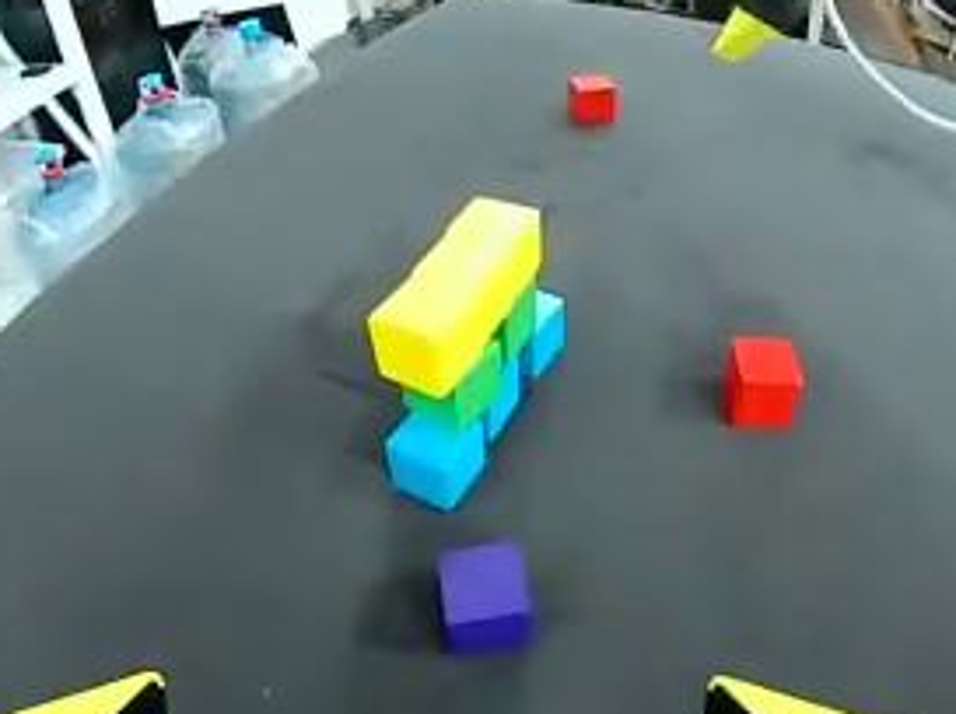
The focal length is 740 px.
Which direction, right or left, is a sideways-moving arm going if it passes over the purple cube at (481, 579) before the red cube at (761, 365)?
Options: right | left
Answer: right
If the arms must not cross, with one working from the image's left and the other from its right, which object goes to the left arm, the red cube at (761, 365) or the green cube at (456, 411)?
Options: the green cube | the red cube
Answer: the green cube
